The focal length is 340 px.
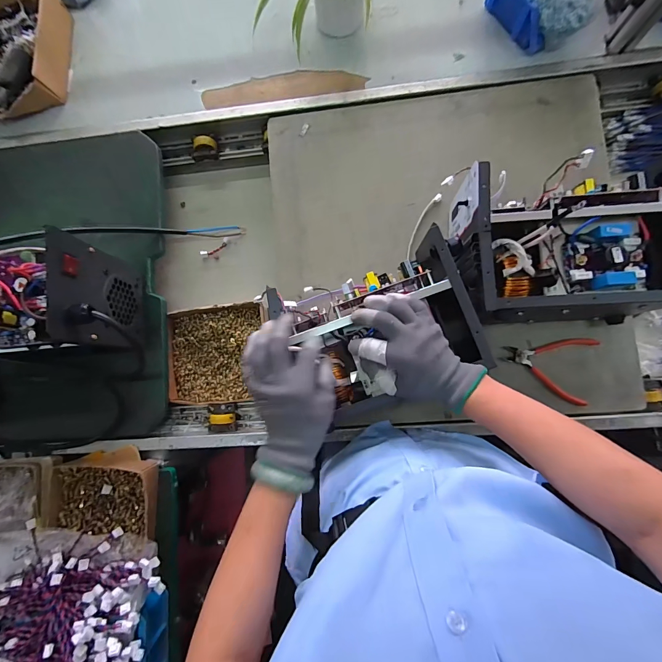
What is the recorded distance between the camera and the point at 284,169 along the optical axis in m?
0.66

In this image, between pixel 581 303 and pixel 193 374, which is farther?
pixel 193 374

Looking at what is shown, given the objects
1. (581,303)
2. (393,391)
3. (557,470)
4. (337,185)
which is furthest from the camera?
(337,185)

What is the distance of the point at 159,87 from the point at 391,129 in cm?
47.0

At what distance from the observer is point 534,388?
0.60 metres

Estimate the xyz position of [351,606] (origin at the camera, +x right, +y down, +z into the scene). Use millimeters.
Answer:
(12, 173, 212)

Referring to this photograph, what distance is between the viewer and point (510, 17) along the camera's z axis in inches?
25.28

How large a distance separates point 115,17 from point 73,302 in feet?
2.36

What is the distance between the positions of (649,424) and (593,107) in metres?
0.55

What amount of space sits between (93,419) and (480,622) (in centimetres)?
66.4

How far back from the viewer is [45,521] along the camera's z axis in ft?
1.78

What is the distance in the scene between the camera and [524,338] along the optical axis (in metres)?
0.61

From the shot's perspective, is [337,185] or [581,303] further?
[337,185]

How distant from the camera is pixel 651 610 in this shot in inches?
7.24

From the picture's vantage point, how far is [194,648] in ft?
1.00

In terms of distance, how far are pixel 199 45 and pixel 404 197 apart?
62.2 cm

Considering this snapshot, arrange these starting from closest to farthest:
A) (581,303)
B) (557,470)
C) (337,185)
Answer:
(557,470) < (581,303) < (337,185)

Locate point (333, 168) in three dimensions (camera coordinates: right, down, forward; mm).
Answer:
(0, -307, 663)

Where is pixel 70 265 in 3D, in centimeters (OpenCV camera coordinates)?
(-35.6, -8.9, 44.7)

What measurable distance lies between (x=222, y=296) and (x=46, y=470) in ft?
1.44

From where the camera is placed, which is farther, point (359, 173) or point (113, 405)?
point (359, 173)

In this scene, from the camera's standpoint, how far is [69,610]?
1.589 feet

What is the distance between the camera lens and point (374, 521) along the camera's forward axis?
0.910ft
